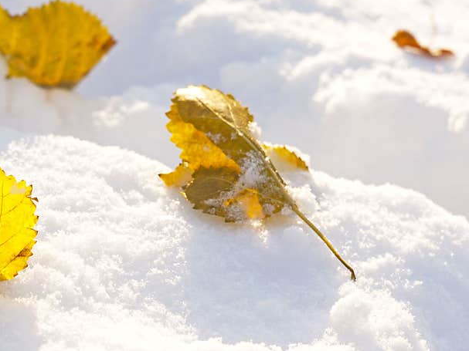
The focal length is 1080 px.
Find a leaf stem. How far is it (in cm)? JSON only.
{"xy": [324, 241], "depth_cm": 36.6}
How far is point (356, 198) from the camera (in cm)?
39.7
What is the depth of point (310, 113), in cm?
49.3
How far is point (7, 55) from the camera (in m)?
0.48
